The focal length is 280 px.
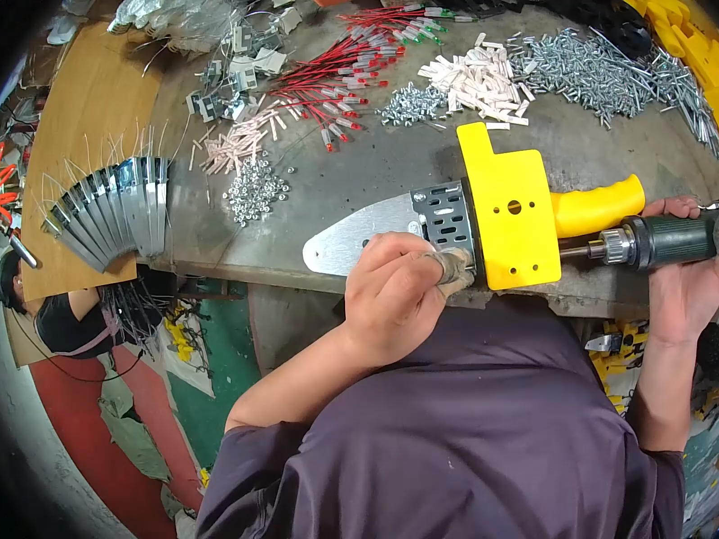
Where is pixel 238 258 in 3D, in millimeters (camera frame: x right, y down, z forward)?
(-148, -15, 316)

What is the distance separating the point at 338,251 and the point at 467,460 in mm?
199

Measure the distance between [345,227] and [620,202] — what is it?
24.1 cm

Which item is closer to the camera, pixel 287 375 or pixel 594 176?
pixel 594 176

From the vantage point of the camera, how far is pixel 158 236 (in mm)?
360

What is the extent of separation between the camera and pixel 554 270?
0.539 ft

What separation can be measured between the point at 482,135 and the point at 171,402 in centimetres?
286.7

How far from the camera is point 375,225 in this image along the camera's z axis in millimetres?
233

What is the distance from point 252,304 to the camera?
4.369 ft

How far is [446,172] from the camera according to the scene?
0.23m

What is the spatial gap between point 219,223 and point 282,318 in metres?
1.04

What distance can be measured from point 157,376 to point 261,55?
2.75 m

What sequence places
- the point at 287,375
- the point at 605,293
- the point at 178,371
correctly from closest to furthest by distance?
the point at 605,293 < the point at 287,375 < the point at 178,371

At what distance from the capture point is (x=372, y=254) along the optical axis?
0.19m

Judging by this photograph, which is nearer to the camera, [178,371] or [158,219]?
[158,219]

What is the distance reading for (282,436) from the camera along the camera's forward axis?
21.8cm

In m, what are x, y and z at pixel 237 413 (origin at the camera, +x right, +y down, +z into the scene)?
(-0.156, 0.177, 0.287)

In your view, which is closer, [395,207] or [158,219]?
[395,207]

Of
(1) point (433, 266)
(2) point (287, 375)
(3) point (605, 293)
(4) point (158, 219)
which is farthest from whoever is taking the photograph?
(4) point (158, 219)

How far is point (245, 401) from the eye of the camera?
29.0 centimetres

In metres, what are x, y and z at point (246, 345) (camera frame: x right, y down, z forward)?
(-0.648, 0.422, 1.435)

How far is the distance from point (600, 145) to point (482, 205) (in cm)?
15.9

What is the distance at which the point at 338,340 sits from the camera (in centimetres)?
23.5
